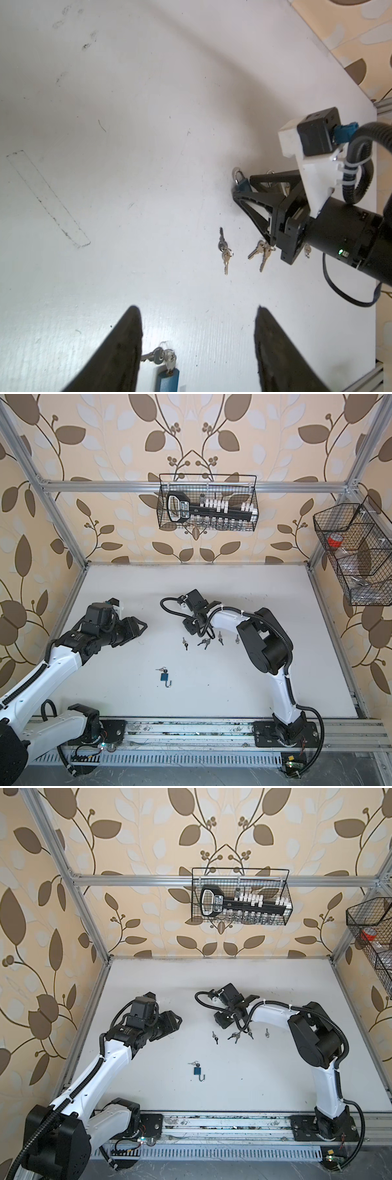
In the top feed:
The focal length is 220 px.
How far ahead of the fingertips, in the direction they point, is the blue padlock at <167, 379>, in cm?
6.2

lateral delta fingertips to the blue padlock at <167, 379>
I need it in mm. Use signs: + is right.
-32

